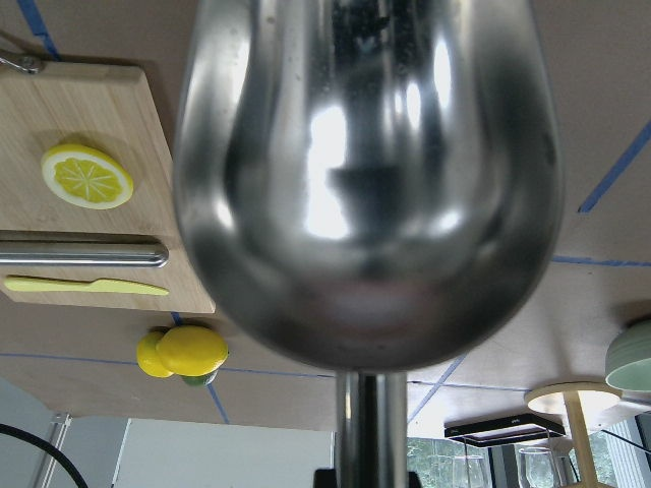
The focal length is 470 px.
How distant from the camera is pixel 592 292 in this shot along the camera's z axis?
1.660 feet

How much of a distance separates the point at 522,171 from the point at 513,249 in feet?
0.07

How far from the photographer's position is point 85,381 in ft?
2.91

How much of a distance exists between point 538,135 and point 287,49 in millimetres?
72

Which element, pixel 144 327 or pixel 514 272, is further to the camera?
pixel 144 327

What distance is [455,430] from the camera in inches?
40.76

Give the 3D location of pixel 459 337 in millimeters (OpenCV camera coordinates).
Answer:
(31, 22, 110)

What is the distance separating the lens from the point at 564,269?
1.548 ft

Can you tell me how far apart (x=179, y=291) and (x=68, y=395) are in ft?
2.15

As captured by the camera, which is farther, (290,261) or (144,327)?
(144,327)

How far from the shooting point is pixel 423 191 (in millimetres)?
112

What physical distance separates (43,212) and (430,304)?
1.325ft

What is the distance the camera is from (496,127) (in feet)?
0.38

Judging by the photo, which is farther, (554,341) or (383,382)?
(554,341)

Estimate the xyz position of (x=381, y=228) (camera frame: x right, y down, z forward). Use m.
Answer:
(0.013, -0.003, 0.113)

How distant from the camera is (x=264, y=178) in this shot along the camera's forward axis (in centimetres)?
10.5

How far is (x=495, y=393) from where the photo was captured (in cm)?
82.3

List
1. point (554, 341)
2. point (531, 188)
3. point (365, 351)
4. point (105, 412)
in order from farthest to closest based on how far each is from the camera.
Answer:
point (105, 412) → point (554, 341) → point (531, 188) → point (365, 351)

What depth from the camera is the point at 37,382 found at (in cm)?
91.1

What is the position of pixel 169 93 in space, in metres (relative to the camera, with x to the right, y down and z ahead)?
(-0.105, -0.099, 0.313)

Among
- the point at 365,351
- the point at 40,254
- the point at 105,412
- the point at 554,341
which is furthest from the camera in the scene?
the point at 105,412

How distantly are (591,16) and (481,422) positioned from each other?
2.971 ft
